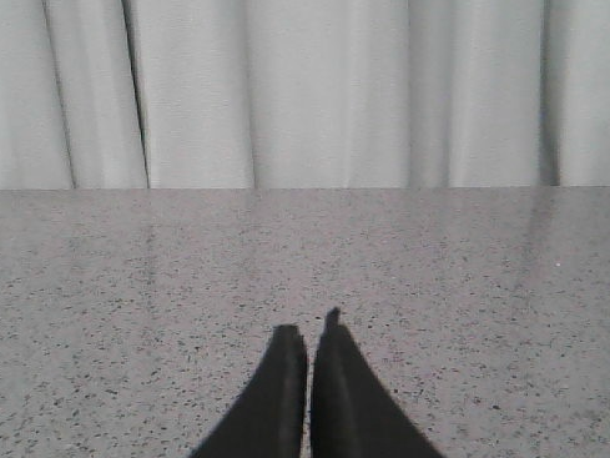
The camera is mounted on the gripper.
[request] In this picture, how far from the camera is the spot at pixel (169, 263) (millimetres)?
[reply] Approximately 443 millimetres.
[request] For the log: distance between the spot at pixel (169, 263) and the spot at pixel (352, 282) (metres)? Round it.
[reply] 0.13 metres
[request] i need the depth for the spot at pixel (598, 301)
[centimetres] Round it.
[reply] 39 centimetres, roughly.
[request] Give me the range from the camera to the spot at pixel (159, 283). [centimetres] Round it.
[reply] I'd say 41 centimetres.
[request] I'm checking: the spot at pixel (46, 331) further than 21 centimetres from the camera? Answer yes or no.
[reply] yes
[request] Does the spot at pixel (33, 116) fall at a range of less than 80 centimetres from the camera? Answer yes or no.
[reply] yes
